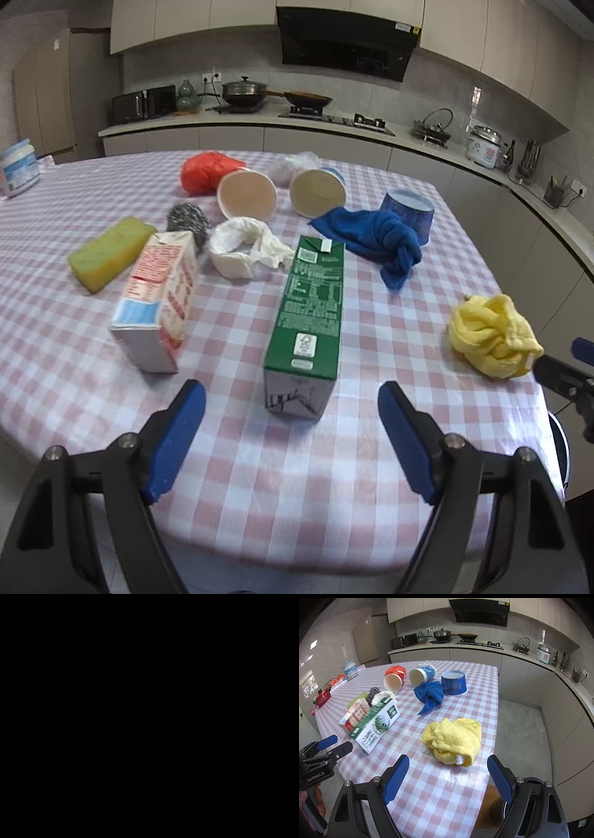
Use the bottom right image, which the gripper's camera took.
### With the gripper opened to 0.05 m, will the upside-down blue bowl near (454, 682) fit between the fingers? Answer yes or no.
No.

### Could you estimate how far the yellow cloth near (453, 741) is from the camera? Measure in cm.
15.9 cm.

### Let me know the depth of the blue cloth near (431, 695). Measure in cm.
25.8 cm.

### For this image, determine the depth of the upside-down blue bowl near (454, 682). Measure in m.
0.291 m.

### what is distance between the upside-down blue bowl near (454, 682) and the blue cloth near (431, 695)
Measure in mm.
79 mm.

